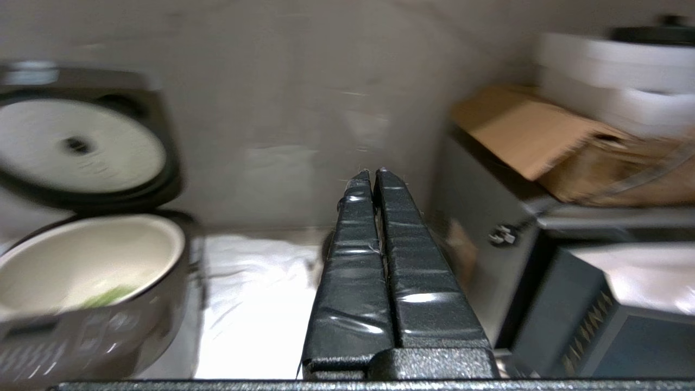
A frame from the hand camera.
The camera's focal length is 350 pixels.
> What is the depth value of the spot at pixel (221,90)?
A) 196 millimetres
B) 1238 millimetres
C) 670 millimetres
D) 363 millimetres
C
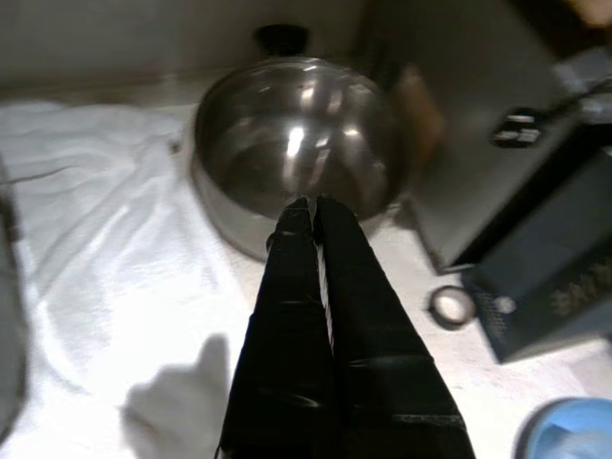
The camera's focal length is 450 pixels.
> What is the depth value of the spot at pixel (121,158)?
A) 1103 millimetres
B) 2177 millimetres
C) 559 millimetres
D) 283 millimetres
C
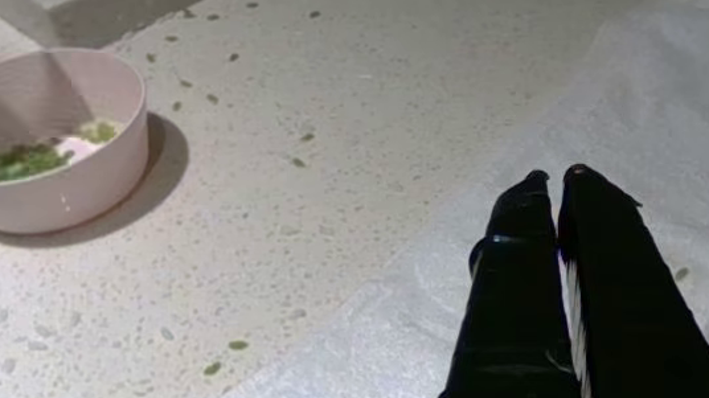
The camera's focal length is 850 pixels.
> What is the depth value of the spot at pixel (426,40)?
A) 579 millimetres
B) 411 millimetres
A
